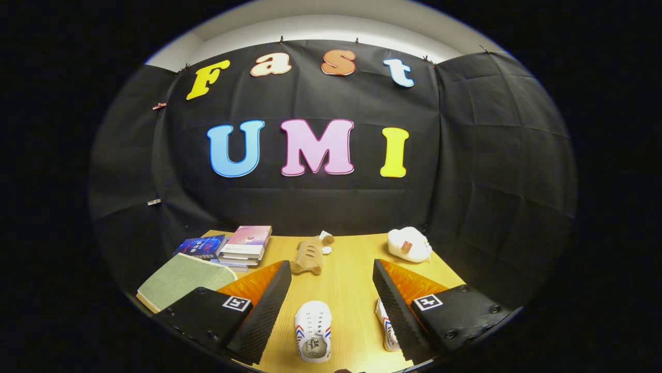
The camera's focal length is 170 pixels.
farther from camera: point (295,306) than point (328,160)?
no
Which is more close to camera, point (370,304) or point (421,94)?
point (370,304)
Can you tell how far point (389,294) is from the camera?
89 mm
depth check: point (216,240) vs point (462,256), which is farther
point (462,256)
